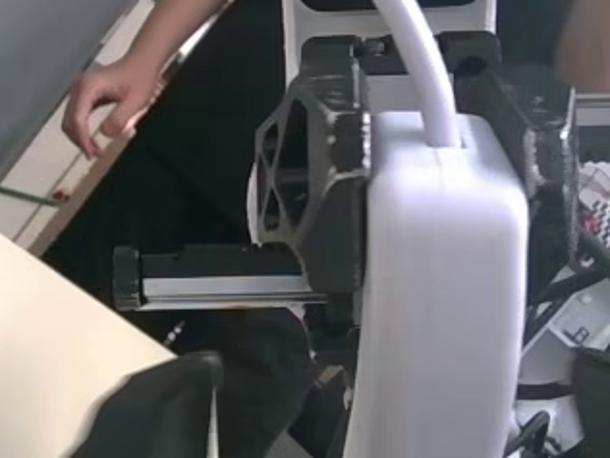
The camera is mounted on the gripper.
[INFO] Distance (the surface at x=491, y=0, the surface at x=429, y=242): 102 mm
[INFO] nearer to lens (the surface at x=471, y=389 / the surface at x=2, y=114): the surface at x=471, y=389
[INFO] depth at the surface at x=491, y=0: 158 mm
[INFO] the surface at x=448, y=163 depth: 76 mm
[INFO] depth reading for the surface at x=429, y=242: 71 mm
